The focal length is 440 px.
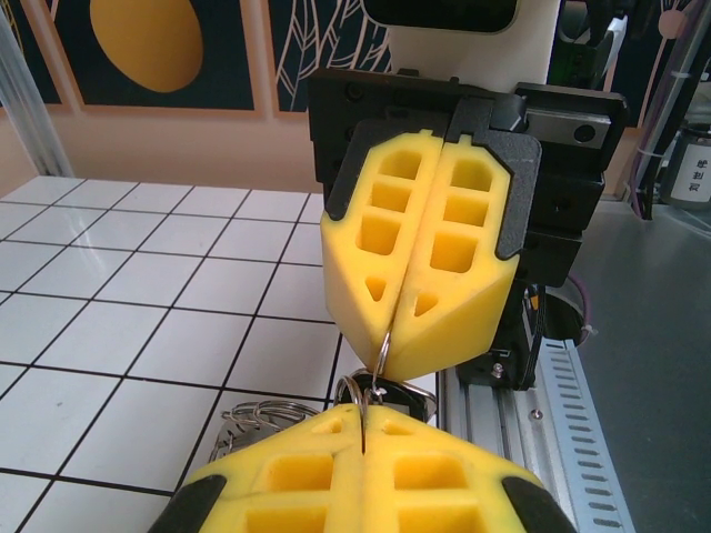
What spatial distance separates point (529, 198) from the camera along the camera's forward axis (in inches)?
4.40

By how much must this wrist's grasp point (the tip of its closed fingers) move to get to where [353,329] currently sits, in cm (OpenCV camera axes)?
(-0.1, -1.9, 1.5)

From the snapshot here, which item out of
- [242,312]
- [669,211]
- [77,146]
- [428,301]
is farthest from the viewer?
[77,146]

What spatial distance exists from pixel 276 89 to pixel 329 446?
70.7cm

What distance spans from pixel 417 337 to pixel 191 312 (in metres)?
0.442

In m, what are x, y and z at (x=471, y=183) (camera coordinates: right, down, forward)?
(0.033, -0.024, 0.123)

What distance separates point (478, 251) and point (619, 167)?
0.713m

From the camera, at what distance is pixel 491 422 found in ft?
1.249

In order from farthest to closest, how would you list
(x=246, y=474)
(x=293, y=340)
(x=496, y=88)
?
(x=293, y=340) → (x=496, y=88) → (x=246, y=474)

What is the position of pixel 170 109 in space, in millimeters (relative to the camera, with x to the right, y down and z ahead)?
(-309, -270, 738)

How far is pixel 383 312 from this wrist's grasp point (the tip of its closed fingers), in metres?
0.026

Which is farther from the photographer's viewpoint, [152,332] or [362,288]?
[152,332]

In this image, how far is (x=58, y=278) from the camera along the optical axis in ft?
1.777

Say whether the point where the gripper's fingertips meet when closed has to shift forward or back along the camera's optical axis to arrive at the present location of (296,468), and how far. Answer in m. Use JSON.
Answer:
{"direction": "back", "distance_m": 0.021}

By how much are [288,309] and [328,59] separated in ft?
1.298

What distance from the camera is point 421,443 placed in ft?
0.241

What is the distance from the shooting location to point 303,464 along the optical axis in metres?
0.072

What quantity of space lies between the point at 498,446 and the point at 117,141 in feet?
2.584

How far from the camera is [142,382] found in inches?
16.38

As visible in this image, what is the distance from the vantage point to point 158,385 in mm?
412

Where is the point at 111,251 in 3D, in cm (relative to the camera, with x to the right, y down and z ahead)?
(-32.5, -2.4, 58.8)

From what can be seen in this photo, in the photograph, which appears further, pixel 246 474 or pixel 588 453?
pixel 588 453

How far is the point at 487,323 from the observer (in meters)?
0.112

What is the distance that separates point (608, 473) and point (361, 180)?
352mm

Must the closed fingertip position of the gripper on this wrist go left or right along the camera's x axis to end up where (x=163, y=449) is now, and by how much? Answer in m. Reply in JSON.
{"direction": "left", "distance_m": 0.159}

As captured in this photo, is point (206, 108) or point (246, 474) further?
point (206, 108)

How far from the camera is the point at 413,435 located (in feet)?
0.251
